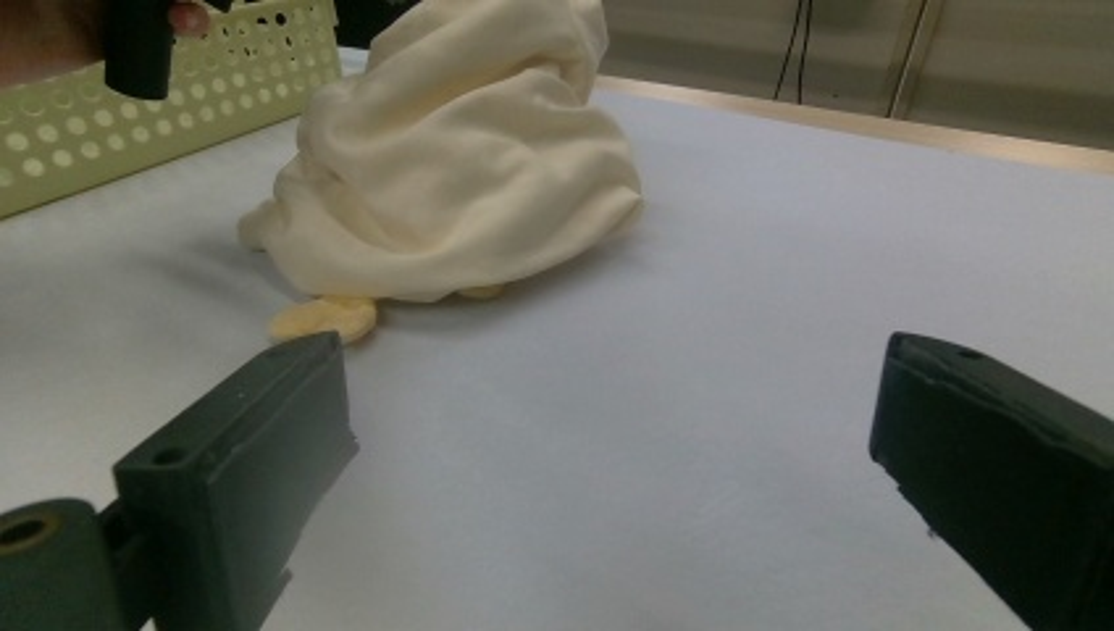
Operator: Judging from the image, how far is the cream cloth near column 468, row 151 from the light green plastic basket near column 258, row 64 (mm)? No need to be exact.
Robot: 278 millimeters
